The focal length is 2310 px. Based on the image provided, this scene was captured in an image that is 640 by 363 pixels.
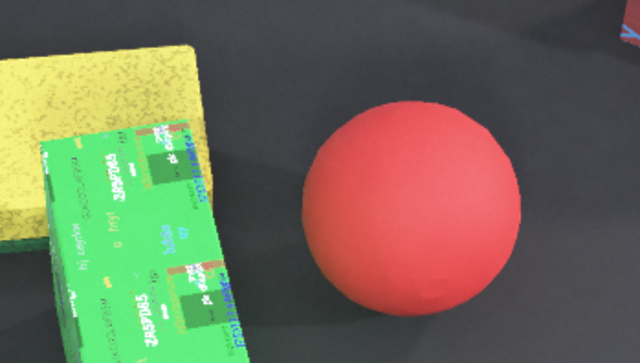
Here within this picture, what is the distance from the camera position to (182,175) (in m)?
0.69

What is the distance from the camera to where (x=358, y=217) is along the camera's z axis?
0.72m

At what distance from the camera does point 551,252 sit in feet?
2.57

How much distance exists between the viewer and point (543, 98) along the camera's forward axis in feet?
2.72

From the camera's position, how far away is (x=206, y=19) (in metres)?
0.85

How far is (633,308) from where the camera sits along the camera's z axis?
77.0 cm
